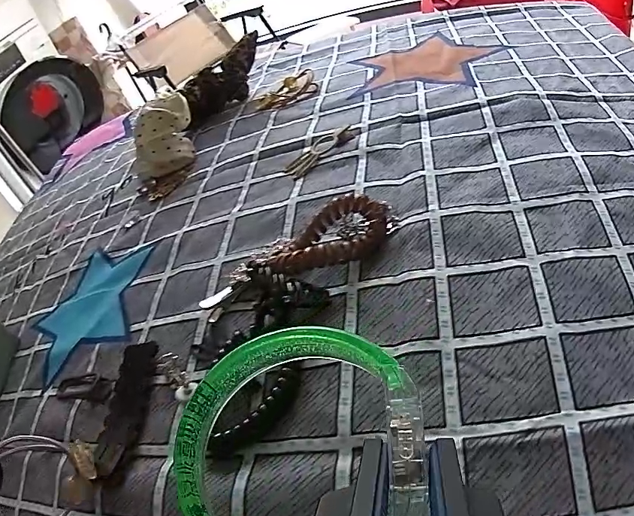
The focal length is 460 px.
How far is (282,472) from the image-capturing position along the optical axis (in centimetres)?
16.7

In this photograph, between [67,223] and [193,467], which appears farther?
[67,223]

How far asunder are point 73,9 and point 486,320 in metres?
2.38

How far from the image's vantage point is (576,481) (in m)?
0.12

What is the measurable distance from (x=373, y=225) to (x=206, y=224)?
5.13 inches

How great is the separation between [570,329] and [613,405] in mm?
37

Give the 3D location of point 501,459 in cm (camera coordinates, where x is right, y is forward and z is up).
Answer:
(6.3, 14.0, -6.9)

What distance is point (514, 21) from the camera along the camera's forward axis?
41.8 cm

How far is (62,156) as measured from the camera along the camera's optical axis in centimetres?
65.7

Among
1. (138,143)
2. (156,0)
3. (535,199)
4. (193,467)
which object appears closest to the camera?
(193,467)

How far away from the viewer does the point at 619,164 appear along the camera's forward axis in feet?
0.71

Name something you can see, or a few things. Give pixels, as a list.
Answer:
- green bangle (207, 426)

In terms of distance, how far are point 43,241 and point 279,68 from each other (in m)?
0.32

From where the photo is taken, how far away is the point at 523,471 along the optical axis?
134 mm

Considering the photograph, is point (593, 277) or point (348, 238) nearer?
point (593, 277)

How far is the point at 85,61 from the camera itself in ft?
5.68

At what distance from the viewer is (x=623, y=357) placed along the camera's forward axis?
5.76 inches

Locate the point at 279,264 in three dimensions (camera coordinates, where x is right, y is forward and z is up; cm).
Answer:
(-1.9, 23.4, -0.3)
